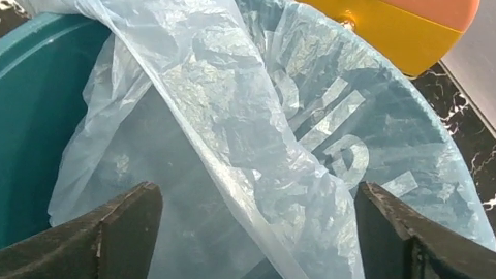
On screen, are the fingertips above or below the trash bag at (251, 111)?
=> Below.
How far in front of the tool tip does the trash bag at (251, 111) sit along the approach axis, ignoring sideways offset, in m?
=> Approximately 0.045 metres.
